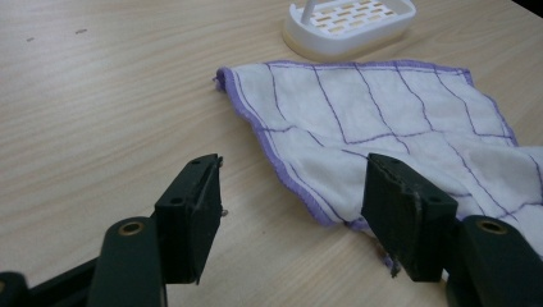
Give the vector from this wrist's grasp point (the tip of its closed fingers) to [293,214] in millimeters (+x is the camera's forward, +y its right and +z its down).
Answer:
(49, 3, 28)

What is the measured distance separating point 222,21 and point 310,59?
3.58 inches

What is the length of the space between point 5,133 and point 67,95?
3.9 centimetres

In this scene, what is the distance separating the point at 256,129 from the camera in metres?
0.17

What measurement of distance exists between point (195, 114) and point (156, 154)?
0.130 feet

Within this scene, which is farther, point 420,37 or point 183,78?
point 420,37

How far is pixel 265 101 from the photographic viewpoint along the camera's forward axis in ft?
0.65

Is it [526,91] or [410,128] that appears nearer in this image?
[410,128]

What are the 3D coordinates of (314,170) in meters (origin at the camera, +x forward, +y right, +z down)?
(0.169, 0.026, 0.010)

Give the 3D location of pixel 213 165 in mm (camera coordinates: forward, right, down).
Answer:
(95, -20, 4)

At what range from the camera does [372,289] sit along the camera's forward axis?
14.7 centimetres

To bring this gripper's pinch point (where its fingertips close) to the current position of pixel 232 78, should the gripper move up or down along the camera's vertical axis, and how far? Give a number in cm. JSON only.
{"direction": "up", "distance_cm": 5.9}

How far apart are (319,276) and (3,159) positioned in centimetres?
17.8

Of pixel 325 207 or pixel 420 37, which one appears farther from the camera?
pixel 420 37

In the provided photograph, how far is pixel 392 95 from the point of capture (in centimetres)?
24.8

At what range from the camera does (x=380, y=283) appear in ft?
0.49

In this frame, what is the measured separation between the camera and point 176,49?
0.735ft

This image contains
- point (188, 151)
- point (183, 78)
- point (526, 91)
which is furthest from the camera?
point (526, 91)

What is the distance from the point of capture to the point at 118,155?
16.1 centimetres

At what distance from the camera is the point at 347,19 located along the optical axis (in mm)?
286

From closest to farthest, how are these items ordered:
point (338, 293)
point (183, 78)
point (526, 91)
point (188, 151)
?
point (338, 293), point (188, 151), point (183, 78), point (526, 91)

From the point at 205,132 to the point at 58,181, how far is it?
0.275ft

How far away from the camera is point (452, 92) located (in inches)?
10.65

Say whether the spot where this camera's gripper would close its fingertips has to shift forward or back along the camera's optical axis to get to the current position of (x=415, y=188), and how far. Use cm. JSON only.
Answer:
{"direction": "back", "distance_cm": 3.8}

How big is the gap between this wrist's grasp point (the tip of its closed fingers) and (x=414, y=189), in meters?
0.05

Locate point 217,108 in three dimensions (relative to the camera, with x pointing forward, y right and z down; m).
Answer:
(0.197, -0.039, -0.032)

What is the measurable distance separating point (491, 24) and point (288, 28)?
334 millimetres
